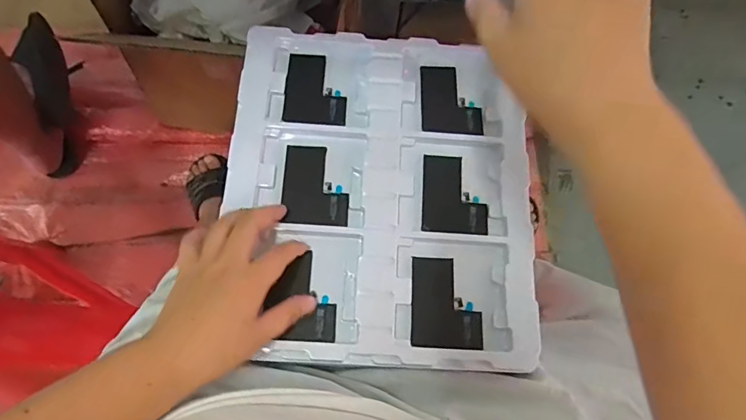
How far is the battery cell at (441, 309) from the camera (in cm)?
42.0
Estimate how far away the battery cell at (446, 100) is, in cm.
48.3
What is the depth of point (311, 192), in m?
0.445
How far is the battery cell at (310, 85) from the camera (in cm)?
47.8
